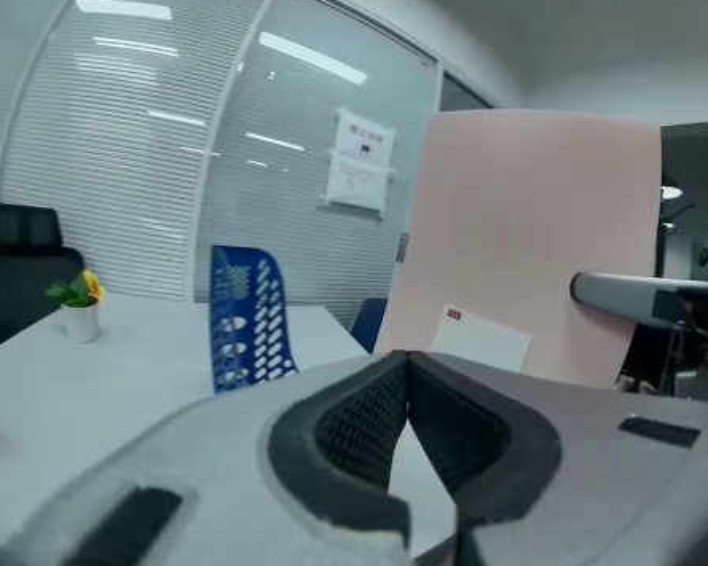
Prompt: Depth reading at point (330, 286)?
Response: 122.0 centimeters

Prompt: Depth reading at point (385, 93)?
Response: 107.6 centimeters

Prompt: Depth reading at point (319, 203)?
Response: 110.3 centimeters

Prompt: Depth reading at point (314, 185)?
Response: 107.6 centimeters

